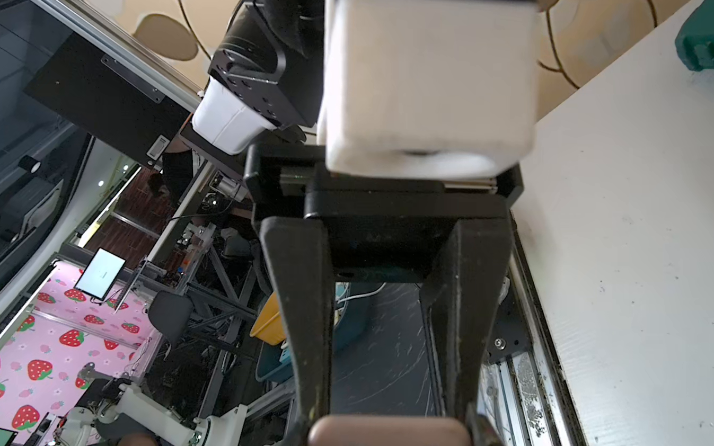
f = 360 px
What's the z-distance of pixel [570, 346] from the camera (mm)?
370
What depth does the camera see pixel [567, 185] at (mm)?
480
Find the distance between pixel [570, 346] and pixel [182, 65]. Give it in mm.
731
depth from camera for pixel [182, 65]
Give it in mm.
670
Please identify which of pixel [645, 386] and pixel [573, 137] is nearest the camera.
pixel [645, 386]
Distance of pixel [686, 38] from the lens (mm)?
397
